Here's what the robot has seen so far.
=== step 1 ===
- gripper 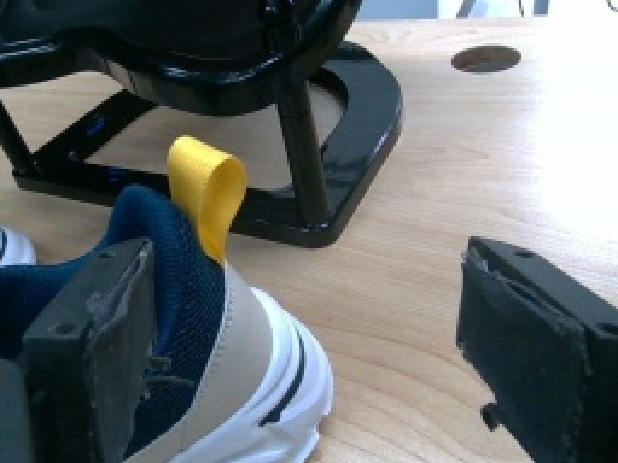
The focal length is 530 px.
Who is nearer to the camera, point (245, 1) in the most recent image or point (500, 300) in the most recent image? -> point (500, 300) in the most recent image
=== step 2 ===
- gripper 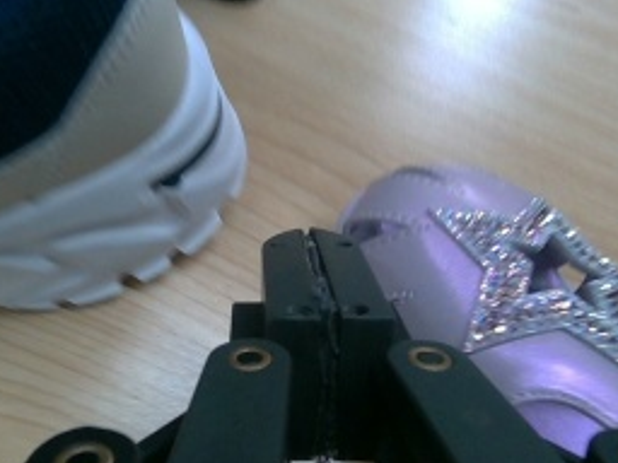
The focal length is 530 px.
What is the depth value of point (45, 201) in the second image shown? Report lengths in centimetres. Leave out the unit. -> 10.2
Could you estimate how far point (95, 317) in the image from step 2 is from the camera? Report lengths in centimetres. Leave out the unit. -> 13.0
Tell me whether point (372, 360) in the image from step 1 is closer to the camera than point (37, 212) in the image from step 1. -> yes
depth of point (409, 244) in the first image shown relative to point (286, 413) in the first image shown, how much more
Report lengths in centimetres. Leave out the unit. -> 9.4
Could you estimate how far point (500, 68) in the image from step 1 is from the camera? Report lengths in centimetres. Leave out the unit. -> 40.3
